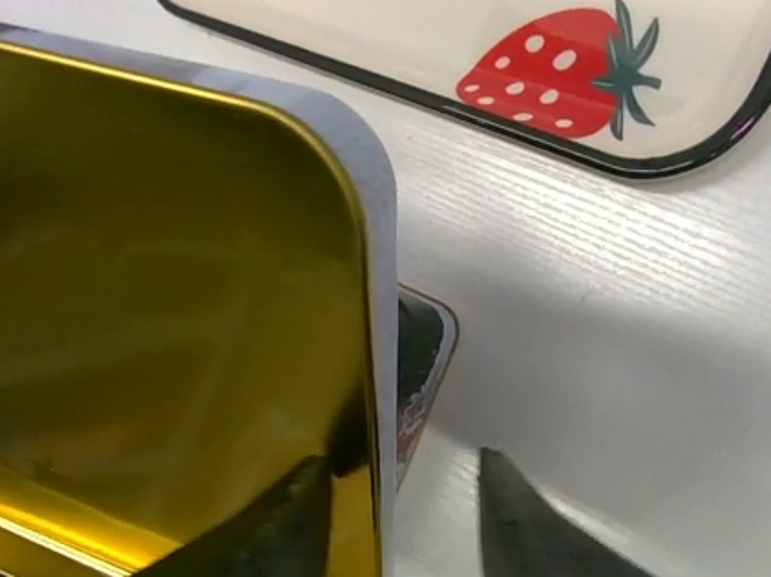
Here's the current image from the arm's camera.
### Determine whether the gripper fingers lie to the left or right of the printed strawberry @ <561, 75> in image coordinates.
left

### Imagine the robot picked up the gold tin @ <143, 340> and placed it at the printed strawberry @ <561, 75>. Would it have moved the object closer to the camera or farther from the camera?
farther

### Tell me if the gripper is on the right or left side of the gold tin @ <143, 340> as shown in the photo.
right

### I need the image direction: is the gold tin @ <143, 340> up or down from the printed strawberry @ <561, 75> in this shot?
down

